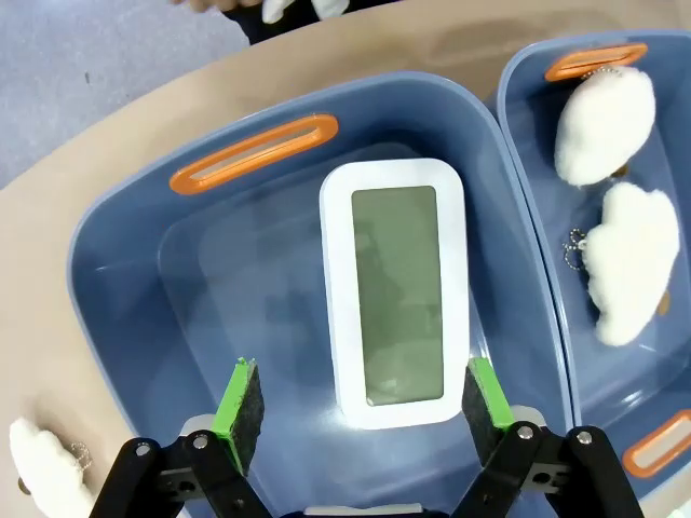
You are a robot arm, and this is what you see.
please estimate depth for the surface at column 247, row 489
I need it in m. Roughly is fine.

Around 0.08 metres.

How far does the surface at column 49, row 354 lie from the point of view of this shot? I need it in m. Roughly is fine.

I'd estimate 0.24 metres.

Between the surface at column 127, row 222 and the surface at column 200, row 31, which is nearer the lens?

It's the surface at column 127, row 222.

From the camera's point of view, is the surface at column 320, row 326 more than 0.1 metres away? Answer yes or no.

yes

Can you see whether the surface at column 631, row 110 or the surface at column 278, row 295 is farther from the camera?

It would be the surface at column 278, row 295.

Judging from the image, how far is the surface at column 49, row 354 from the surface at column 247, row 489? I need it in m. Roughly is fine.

Best guess: 0.27 metres.

